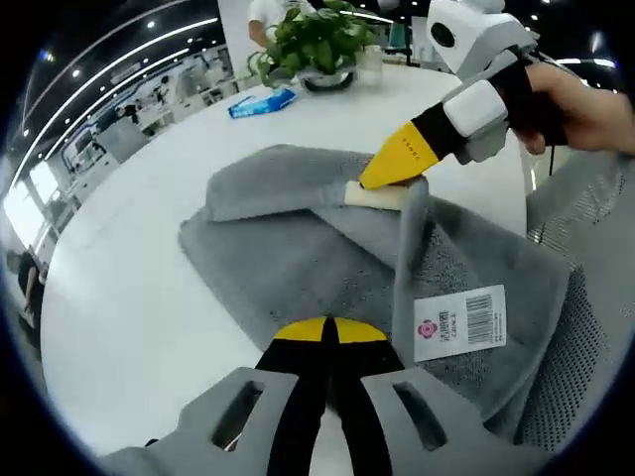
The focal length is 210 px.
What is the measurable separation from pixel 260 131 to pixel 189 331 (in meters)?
0.36

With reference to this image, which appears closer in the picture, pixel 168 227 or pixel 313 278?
pixel 313 278

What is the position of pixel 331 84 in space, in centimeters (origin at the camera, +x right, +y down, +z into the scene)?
(1.7, -41.1, 48.7)

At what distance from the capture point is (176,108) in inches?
61.46

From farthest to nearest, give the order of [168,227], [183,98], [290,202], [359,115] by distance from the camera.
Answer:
1. [183,98]
2. [359,115]
3. [168,227]
4. [290,202]

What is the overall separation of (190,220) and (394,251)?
202 mm

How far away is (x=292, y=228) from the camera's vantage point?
6.46 inches

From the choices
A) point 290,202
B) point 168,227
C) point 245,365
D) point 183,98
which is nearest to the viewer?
point 245,365

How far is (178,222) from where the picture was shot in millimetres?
213

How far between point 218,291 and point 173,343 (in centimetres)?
6.5

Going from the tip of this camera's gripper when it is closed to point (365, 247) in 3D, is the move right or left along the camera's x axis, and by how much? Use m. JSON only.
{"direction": "right", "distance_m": 0.029}

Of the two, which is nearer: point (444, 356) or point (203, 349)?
point (444, 356)

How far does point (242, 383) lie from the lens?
0.173 ft

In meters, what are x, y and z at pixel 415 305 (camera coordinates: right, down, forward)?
(0.052, 0.044, 0.110)

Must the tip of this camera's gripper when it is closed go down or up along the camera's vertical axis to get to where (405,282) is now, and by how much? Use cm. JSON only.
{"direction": "up", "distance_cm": 2.0}

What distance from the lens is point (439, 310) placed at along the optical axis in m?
0.10

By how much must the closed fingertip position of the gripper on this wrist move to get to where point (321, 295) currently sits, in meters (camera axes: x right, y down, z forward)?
(0.000, -0.010, 0.005)

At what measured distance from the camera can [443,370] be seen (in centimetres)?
8.3

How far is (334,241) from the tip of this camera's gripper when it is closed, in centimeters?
5.2

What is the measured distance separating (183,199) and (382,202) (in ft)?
0.87

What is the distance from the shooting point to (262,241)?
160mm

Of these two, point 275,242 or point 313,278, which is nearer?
point 313,278

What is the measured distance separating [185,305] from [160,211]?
18.2 centimetres

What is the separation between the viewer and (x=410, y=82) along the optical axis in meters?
0.59

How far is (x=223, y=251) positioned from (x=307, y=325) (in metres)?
0.10

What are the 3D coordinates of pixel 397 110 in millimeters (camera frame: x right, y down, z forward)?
(146, -246, 361)

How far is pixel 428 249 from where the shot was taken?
12.6 centimetres
